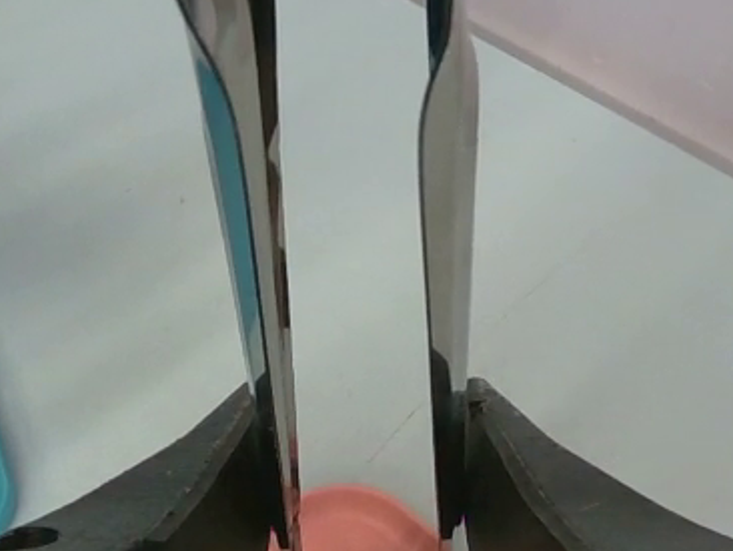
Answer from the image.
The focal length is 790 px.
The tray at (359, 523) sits 30 centimetres from the camera.
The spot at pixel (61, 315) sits 37 centimetres from the camera.
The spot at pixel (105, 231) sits 40 centimetres from the camera.
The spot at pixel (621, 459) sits 33 centimetres from the camera.
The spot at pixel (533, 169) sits 45 centimetres from the camera.
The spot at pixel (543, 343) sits 37 centimetres from the camera.
